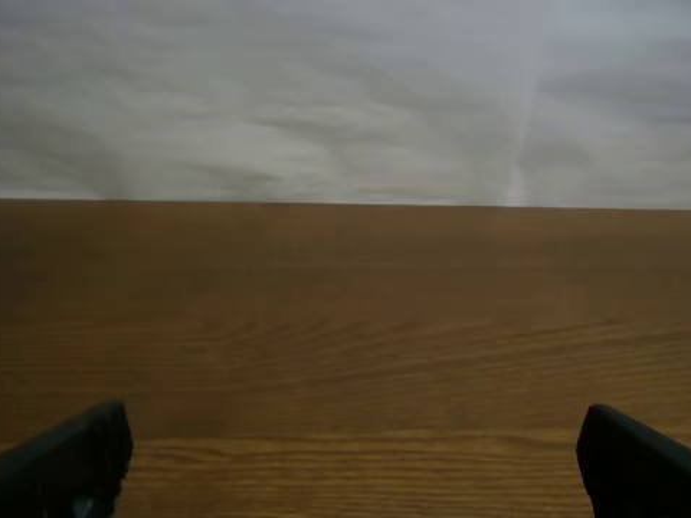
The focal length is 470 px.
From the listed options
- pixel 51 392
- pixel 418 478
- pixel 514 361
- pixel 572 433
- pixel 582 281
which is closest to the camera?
pixel 418 478

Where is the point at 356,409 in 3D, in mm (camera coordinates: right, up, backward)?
(8, -105, -327)

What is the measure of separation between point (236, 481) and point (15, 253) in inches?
15.47

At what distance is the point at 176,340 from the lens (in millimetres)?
387

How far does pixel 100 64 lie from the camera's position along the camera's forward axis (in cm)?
55.1

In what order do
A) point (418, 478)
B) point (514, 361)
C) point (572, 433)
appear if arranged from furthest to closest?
point (514, 361) > point (572, 433) > point (418, 478)

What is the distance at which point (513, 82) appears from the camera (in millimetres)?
582

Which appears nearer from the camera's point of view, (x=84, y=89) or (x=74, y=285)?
(x=74, y=285)

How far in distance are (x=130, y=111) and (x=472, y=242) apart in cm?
45.1

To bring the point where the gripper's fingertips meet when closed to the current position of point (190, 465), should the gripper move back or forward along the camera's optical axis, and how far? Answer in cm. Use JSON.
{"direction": "forward", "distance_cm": 18.8}

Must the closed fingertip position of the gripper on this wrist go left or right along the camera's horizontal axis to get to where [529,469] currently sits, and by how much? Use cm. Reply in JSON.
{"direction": "right", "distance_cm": 11.3}

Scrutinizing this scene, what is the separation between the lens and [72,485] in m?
0.08

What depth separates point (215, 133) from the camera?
59.8 cm

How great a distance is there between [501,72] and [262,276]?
38.6 cm

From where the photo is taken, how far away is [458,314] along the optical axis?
42.9 centimetres

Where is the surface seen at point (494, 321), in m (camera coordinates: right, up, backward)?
(0.135, -0.057, -0.422)

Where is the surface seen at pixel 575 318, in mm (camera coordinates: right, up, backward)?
(213, -56, -430)

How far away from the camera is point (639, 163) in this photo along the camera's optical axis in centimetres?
63.8

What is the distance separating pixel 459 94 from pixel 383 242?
0.21m

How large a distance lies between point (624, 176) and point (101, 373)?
0.68 m

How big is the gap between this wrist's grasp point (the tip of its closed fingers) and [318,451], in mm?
218

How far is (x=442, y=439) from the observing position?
30.6 cm

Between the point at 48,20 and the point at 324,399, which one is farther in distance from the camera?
the point at 48,20

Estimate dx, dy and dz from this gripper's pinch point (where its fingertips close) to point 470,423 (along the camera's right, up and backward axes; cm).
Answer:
(8.5, -7.7, -22.3)

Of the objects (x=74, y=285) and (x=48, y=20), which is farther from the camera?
(x=48, y=20)

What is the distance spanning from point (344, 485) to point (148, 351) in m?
0.20

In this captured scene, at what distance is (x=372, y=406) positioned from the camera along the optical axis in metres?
0.33
